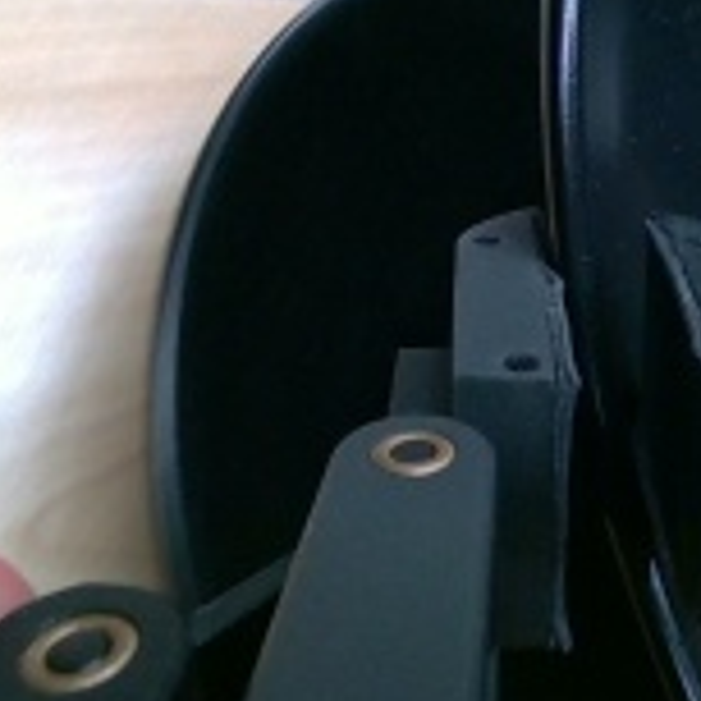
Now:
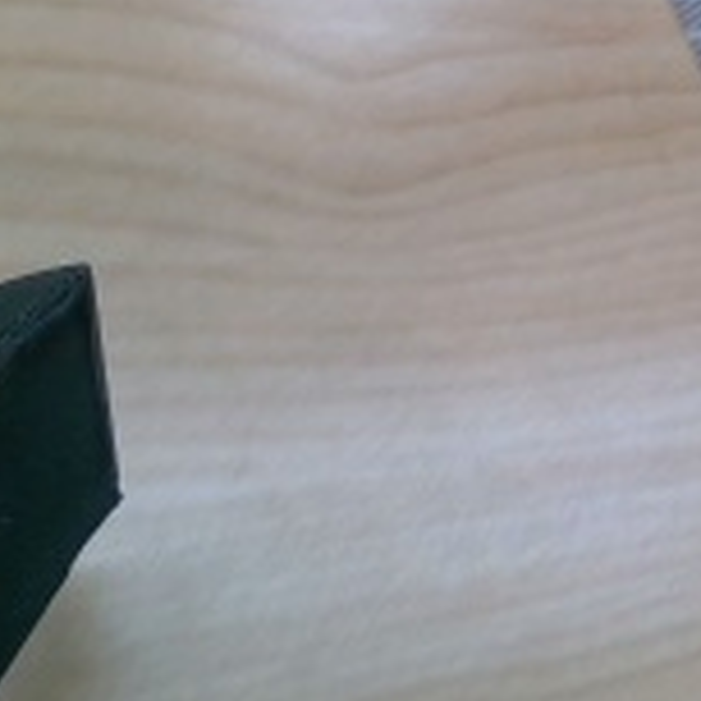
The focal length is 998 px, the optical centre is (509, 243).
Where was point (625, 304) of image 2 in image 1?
out of view
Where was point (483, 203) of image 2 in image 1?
out of view
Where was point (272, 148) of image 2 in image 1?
out of view
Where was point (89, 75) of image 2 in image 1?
out of view
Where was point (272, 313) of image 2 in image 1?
out of view
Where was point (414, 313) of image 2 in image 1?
out of view
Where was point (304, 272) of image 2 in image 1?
out of view
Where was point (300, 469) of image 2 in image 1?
out of view
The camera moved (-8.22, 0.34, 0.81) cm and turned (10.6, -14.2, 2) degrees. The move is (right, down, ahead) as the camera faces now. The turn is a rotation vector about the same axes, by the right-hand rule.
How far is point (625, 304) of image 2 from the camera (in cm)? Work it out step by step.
Match in image 1: out of view, so can't triangulate
Estimated depth ≈ 16.7 cm
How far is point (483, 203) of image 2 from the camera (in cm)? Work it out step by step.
Match in image 1: out of view, so can't triangulate
Estimated depth ≈ 16.8 cm
